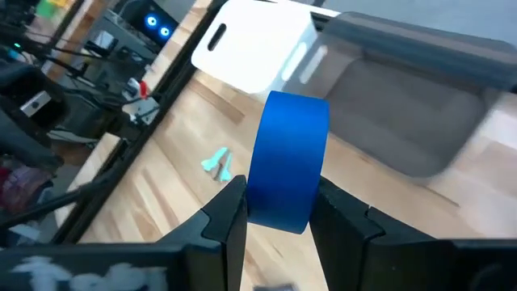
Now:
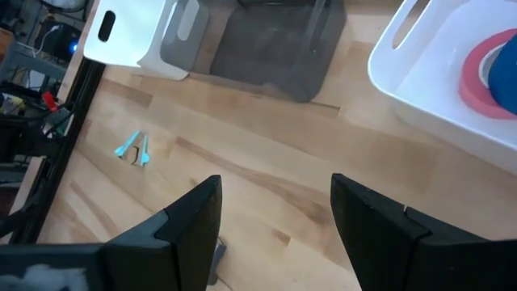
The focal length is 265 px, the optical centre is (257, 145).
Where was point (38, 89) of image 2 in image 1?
[105, 47]
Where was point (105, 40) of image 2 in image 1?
[212, 49]
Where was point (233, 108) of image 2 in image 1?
[333, 161]
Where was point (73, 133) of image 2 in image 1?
[154, 123]
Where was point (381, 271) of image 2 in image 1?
on the gripper
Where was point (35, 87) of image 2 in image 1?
[103, 45]
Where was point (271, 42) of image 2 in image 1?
[392, 108]
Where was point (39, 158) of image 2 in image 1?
[117, 135]
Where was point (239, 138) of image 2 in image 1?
hidden
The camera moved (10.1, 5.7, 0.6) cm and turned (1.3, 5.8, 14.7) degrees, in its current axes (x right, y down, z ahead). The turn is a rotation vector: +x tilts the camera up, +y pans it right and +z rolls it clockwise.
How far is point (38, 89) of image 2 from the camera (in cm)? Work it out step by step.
In image 1: (105, 47)
Lens distortion: small
With the camera's turn undone = (105, 47) rotated by (-1.3, -5.8, -14.7) degrees = (47, 95)
Parallax in x = 47 - 38 = 9 px, too small to triangulate
Depth by eye ≈ 248.9 cm
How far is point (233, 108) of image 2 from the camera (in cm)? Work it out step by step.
In image 1: (333, 161)
Lens distortion: small
With the camera's turn undone = (333, 161) rotated by (-1.3, -5.8, -14.7) degrees = (307, 151)
Parallax in x = 307 - 233 = 74 px
Pixels from centre = 307 - 257 = 50 px
Depth = (focal length * move right - pixels from centre * move ahead) / parallax = (265 * 10.1 - 50 * 0.6) / 74 = (2676.5 - 30) / 74 = 2646.5 / 74 = 35.8 cm
